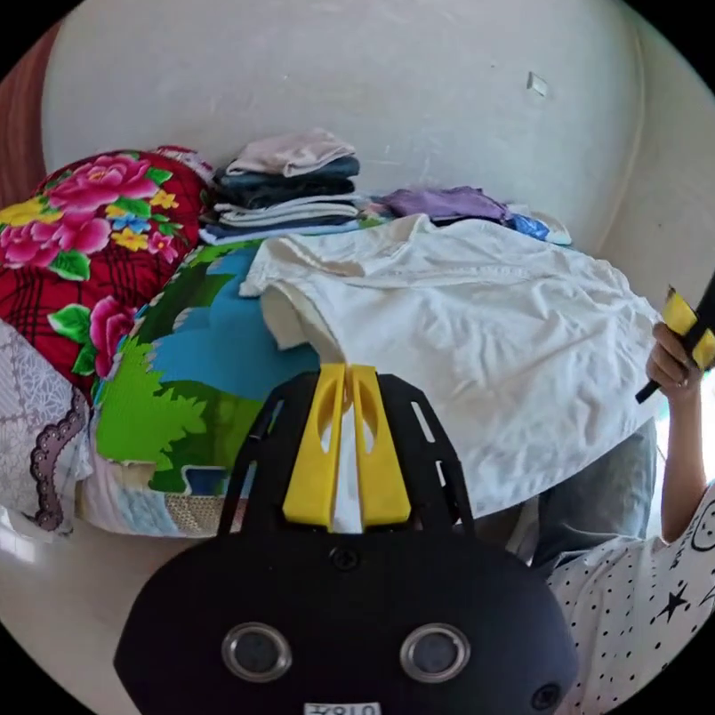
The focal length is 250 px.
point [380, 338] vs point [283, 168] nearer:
point [380, 338]
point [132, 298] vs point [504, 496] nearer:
point [504, 496]
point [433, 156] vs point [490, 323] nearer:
point [490, 323]
